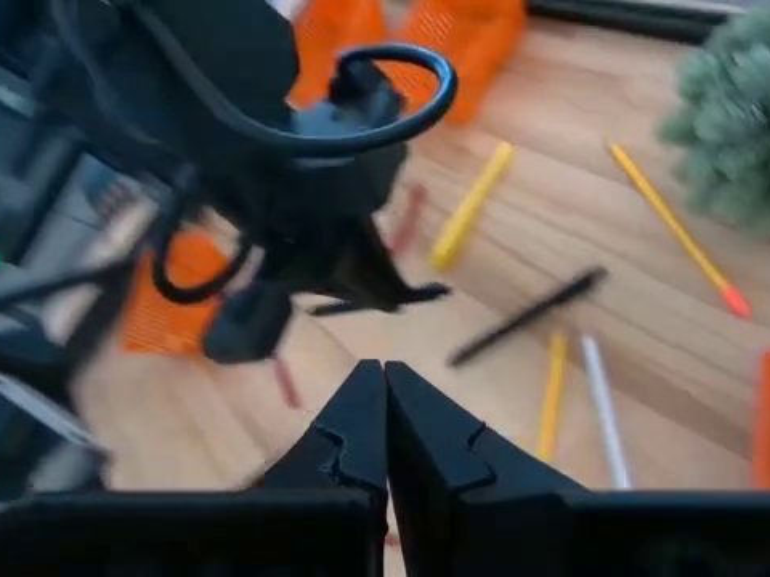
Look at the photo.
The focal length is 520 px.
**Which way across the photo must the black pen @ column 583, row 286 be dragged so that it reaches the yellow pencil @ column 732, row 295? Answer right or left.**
right

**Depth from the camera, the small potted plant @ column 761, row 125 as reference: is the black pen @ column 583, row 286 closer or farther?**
farther

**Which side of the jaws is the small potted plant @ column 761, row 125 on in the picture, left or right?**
right

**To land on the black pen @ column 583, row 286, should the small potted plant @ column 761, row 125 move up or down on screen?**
down

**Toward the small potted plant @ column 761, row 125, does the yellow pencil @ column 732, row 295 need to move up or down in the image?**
up

